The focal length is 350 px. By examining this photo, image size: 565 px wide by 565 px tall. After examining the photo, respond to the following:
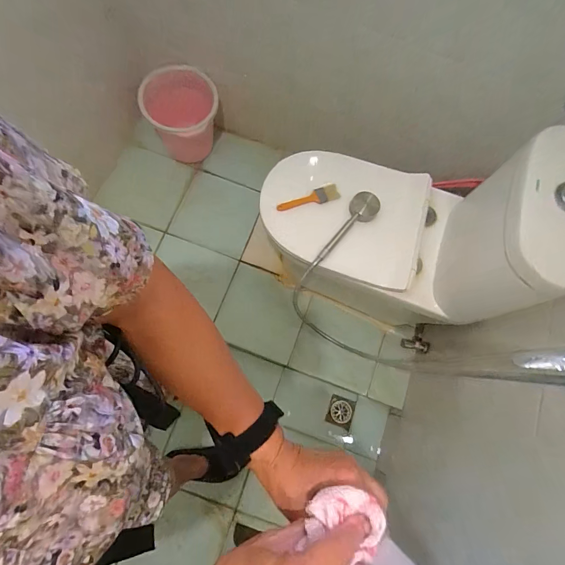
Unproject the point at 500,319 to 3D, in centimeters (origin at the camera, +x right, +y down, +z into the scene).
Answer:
(57.0, 9.7, 91.7)

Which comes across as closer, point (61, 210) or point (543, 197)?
point (61, 210)

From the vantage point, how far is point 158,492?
0.666m

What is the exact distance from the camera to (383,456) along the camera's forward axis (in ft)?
4.035

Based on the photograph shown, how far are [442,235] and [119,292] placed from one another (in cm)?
95.7

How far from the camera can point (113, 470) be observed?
253mm

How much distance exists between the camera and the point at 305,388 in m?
1.373

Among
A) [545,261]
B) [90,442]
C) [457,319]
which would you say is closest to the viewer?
[90,442]

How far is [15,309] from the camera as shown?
19.1 centimetres

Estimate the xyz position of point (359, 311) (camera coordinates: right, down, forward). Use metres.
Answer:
(0.282, 0.106, 1.277)

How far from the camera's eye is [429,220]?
102.4cm

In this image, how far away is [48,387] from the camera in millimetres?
210

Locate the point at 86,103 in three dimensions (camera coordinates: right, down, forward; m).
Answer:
(-0.721, -0.658, 1.290)

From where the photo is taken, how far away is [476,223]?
38.31 inches

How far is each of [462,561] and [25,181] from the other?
0.943 m

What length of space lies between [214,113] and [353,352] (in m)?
1.098

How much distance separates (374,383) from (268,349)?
393 mm

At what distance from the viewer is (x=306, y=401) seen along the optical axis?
1368 millimetres

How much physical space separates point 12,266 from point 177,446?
1.179 m

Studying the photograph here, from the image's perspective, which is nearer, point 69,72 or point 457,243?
point 457,243

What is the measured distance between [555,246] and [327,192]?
20.89 inches

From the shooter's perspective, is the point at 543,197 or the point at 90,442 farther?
the point at 543,197

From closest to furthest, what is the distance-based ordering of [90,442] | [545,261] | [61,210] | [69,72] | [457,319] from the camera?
[61,210] → [90,442] → [545,261] → [457,319] → [69,72]
